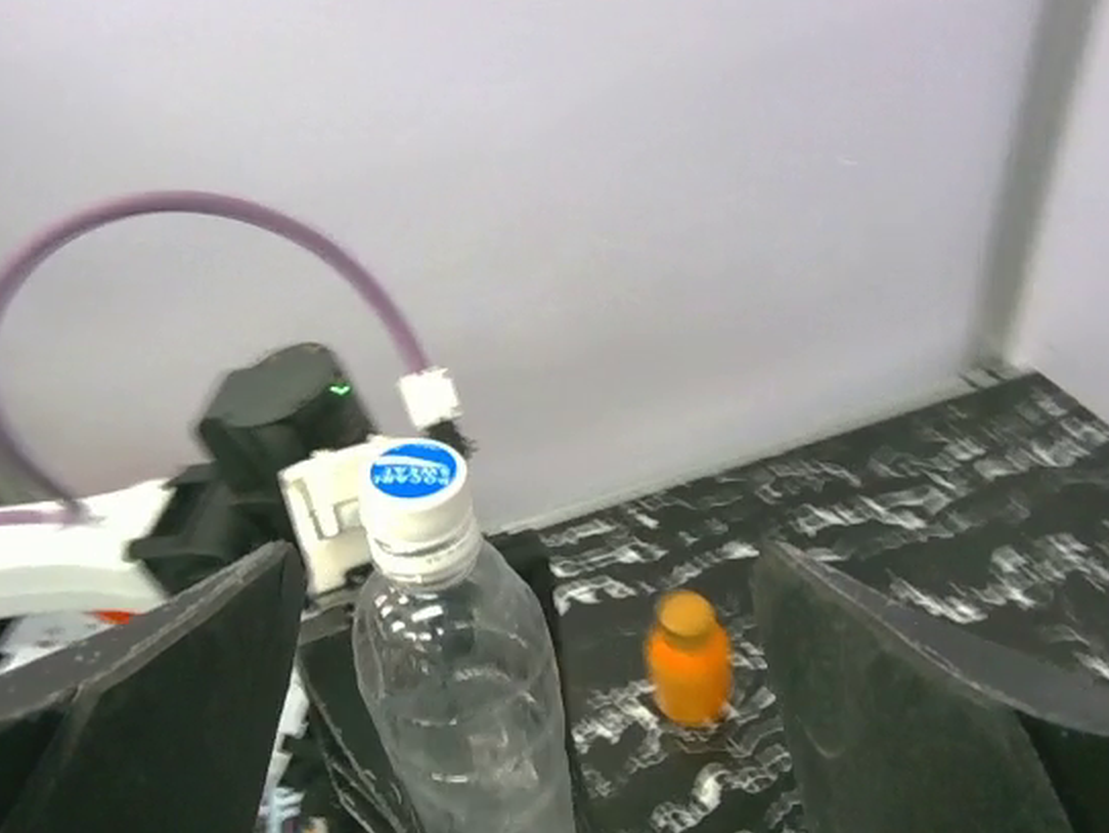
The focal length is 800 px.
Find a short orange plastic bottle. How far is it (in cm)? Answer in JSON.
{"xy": [688, 649], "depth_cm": 59.5}
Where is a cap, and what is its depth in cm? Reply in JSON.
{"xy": [414, 504], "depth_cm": 20.7}
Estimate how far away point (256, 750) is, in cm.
12.6
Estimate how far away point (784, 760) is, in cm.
62.2
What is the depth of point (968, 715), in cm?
7.4
